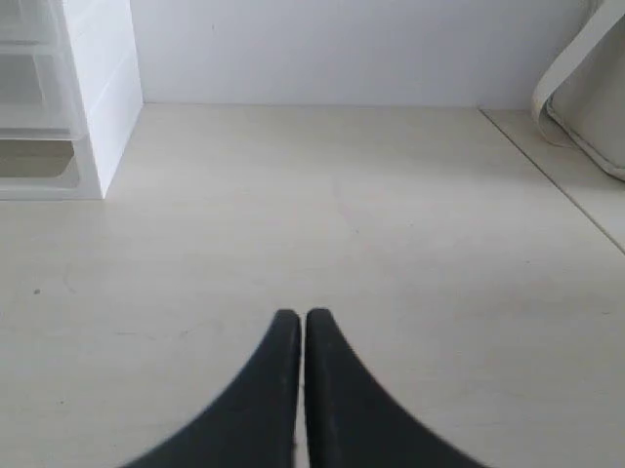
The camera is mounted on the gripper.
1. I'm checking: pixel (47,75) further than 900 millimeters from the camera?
No.
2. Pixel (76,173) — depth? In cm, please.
47.2 centimeters.
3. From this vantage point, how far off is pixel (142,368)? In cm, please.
30.2 centimeters.
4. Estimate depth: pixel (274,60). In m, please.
0.631 meters.
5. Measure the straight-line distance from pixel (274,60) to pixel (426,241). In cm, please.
33.7 centimeters.
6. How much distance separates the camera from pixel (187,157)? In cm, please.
52.8 centimeters.
